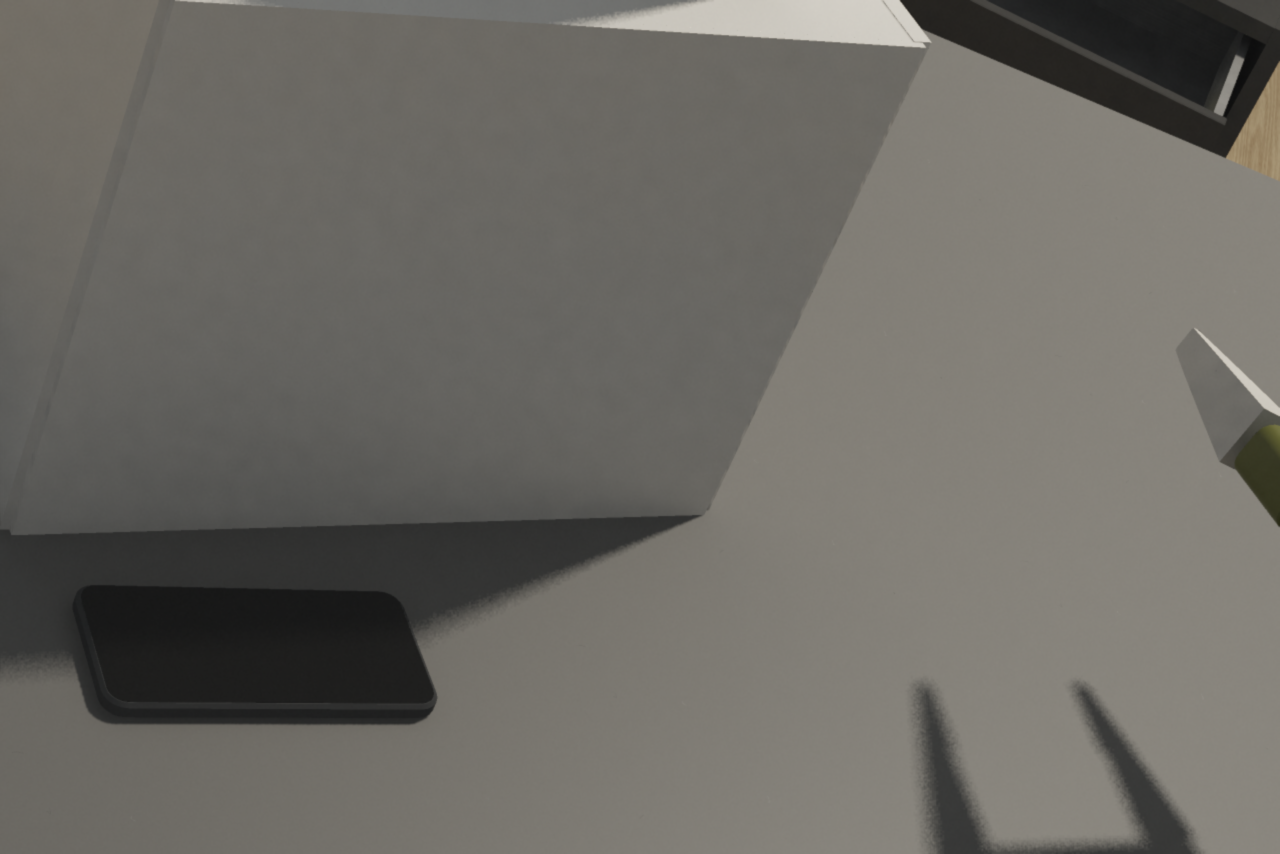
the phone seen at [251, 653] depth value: 1.3 m
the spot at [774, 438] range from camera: 1.6 m
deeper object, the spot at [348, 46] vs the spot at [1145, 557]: the spot at [1145, 557]
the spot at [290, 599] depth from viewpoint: 1.3 m
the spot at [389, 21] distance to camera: 1.2 m
